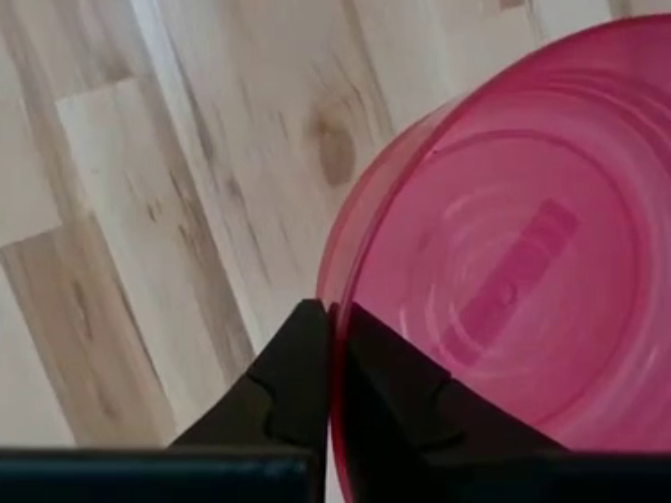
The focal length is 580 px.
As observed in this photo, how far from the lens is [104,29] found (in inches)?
9.20

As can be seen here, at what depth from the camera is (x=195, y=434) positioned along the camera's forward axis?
61 millimetres

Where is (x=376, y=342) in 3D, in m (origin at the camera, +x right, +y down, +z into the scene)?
(0.006, 0.014, 0.088)

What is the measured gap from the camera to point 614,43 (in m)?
0.119

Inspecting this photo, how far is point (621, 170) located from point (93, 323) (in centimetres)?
20.8

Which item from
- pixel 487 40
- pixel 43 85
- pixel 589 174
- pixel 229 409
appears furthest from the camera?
pixel 487 40

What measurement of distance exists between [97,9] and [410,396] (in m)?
0.228

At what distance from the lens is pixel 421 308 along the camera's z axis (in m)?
0.138

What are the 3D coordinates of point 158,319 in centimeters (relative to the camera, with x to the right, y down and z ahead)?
(-8.0, 3.0, 25.3)

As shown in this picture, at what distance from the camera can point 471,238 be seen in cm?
13.9

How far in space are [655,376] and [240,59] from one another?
0.194m

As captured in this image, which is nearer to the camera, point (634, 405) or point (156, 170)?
point (634, 405)

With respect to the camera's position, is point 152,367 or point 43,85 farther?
point 152,367

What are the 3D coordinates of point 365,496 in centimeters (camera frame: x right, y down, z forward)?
(0.4, 3.4, 8.2)

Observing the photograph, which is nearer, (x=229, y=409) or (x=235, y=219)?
(x=229, y=409)

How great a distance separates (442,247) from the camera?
0.138 meters

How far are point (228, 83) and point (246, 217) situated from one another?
6.0 cm

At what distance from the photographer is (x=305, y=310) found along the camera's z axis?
101 millimetres

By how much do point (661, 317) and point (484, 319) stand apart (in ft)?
0.144

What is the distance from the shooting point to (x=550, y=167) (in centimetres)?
13.7

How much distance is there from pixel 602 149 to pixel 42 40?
0.700 feet

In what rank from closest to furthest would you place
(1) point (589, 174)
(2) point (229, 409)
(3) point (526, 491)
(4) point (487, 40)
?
(3) point (526, 491), (2) point (229, 409), (1) point (589, 174), (4) point (487, 40)

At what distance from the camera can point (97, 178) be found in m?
0.239
